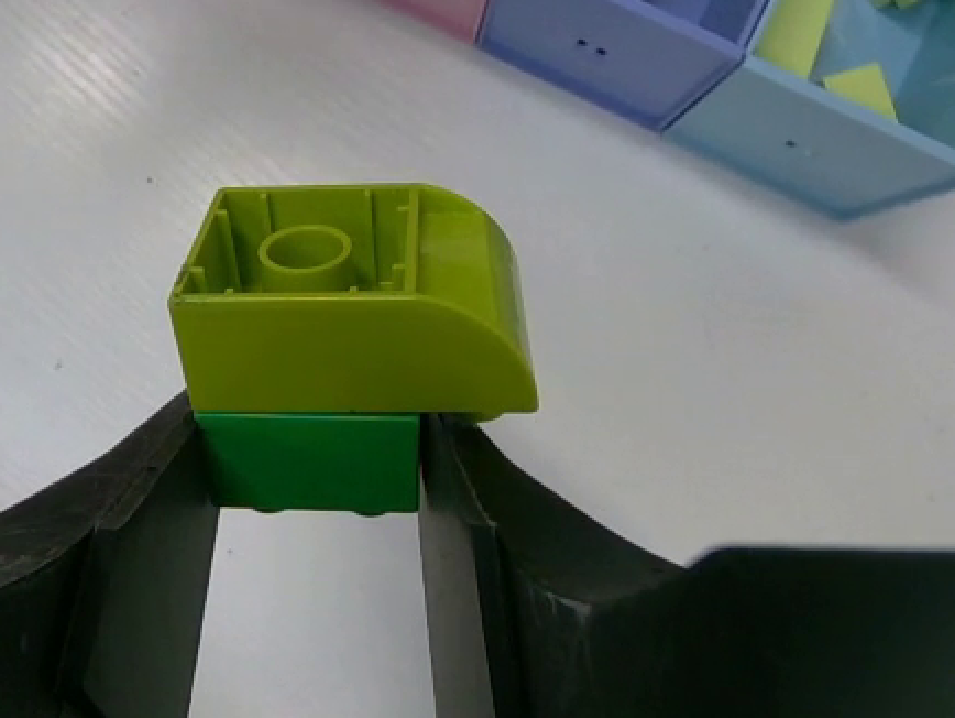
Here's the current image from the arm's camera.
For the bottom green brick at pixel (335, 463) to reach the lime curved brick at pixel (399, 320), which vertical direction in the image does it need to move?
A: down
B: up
B
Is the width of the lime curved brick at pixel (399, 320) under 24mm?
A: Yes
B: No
B
